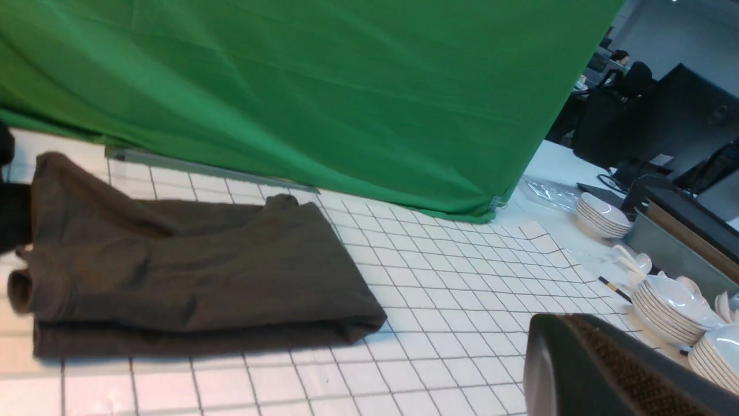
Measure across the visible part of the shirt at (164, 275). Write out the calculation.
Real size ≈ 32.4 cm
Endpoints: (30, 252), (385, 315)
Apparent size = √((385 - 30)² + (315 - 252)²) = 361 px
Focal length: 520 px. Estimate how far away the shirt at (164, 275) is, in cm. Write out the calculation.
Distance = focal length × real size / apparent size = 520 × 32.4 / 361 = 46.7 cm
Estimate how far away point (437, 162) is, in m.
0.898
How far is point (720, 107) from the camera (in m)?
1.507
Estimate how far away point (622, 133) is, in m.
1.734
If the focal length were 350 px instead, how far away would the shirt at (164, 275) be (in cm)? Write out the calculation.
Distance = focal length × real size / apparent size = 350 × 32.4 / 361 = 31.4 cm
